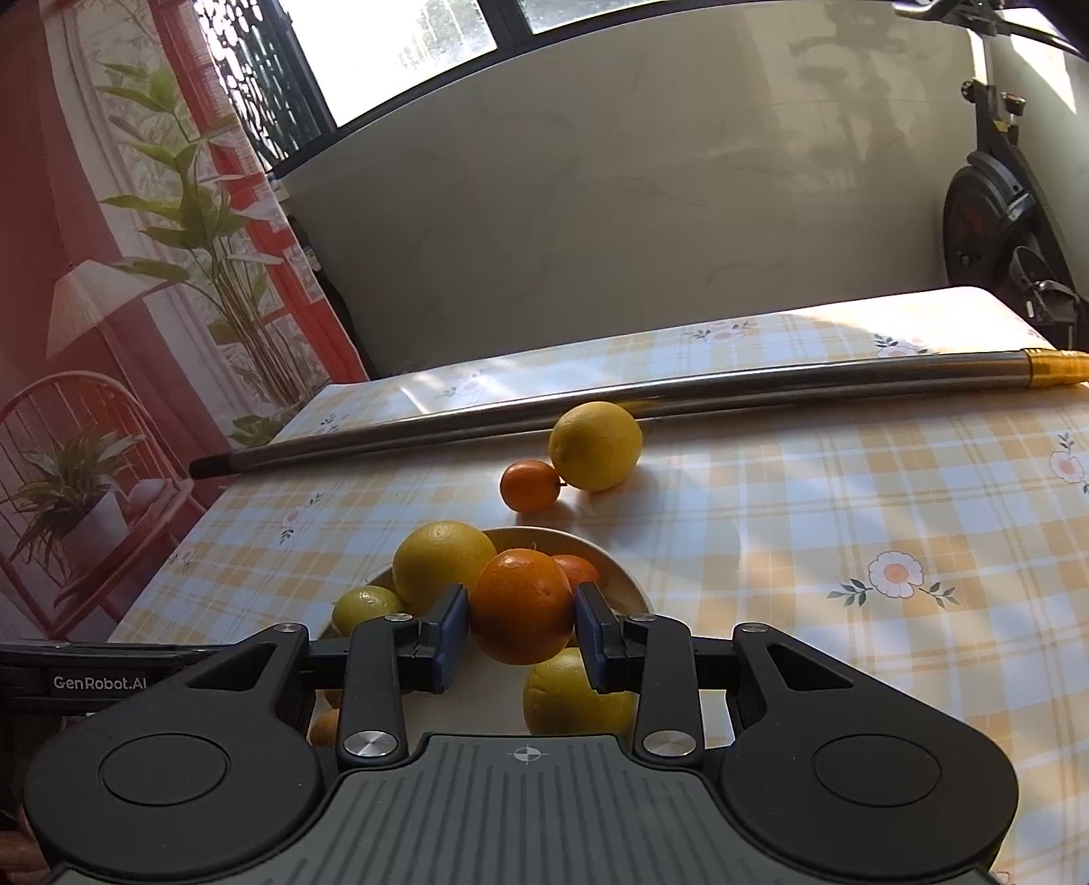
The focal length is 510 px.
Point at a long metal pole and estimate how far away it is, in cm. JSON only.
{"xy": [936, 373], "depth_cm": 27.3}
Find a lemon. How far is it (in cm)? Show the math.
Pixel: (595, 444)
Endpoints: (558, 473), (633, 417)
Size in pixels = sqrt((633 - 558)^2 + (473 - 417)^2) = 94 px
Real size ≈ 6.3 cm
Depth = focal length * real size / size in pixels = 510 * 6.3 / 94 = 34.2 cm
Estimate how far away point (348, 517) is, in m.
0.438
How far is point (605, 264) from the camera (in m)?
1.447
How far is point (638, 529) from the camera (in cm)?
30.8
